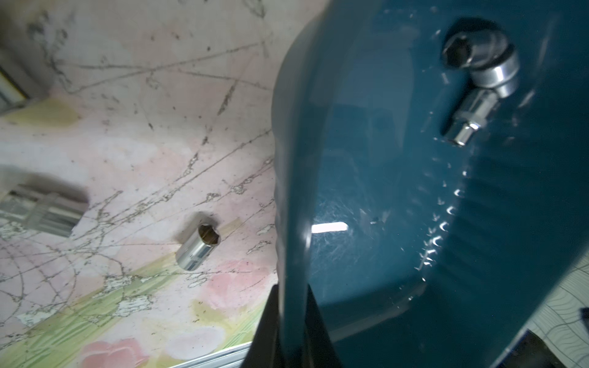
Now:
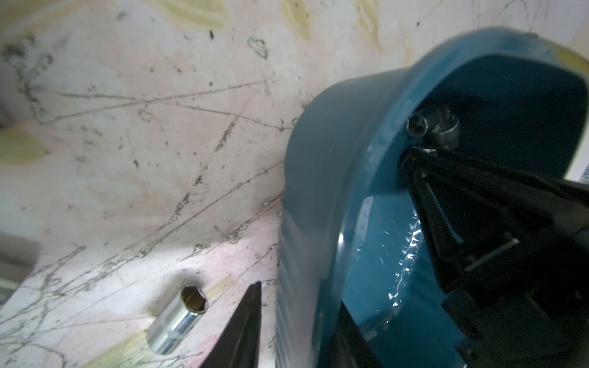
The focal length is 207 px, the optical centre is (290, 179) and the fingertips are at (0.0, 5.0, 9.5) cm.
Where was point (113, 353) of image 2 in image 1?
[155, 265]
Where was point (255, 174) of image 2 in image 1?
[256, 135]
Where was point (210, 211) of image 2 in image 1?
[217, 167]
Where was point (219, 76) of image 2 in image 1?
[216, 40]
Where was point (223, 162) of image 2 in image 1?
[226, 124]
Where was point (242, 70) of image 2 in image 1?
[239, 32]
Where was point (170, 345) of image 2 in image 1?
[193, 265]
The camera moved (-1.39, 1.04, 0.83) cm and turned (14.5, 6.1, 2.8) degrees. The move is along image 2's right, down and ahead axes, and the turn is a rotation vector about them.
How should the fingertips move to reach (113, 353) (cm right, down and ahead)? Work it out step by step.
Match in image 1: (155, 265)
Lens distortion: small
Corrected for the turn = (155, 265) rotated by (-14.5, -6.1, -2.8) degrees = (100, 357)
Disparity in x = 100 - 113 = -13 px
Pixels from centre = 100 - 290 = -190 px
Depth = (focal length × move right - pixels from centre × move ahead) / disparity = (207 × (-1.39) - (-190) × 0.83) / (-13) = (-287.73 - (-157.7)) / (-13) = -130.03 / (-13) = 10.0 cm
Right of the camera ≈ -8.5 cm
Down from the camera ≈ 7.9 cm
Offset = (right, down, depth) - fingertips = (-8.5, 7.9, 10.0) - (0.0, 5.0, 9.5) = (-8.5, 2.9, 0.5) cm
Would the fingertips close on that exact spot? no
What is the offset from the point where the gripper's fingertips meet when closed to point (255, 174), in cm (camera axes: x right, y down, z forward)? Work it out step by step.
Match in image 1: (256, 135)
Lens distortion: small
Corrected for the turn = (256, 135) rotated by (-14.5, -6.1, -2.8) degrees = (233, 190)
Disparity in x = 233 - 255 = -22 px
Pixels from centre = 233 - 290 = -57 px
Depth = (focal length × move right - pixels from centre × move ahead) / disparity = (207 × (-1.39) - (-57) × 0.83) / (-22) = (-287.73 - (-47.31)) / (-22) = -240.42 / (-22) = 10.9 cm
Right of the camera = (x - centre x) × depth / focal length = (255 - 290) × 10.9 / 207 = -1.8 cm
Down from the camera = (y - centre y) × depth / focal length = (174 - 179) × 10.9 / 207 = -0.3 cm
Offset = (right, down, depth) - fingertips = (-1.8, -0.3, 10.9) - (0.0, 5.0, 9.5) = (-1.8, -5.3, 1.4) cm
Would the fingertips close on that exact spot? no
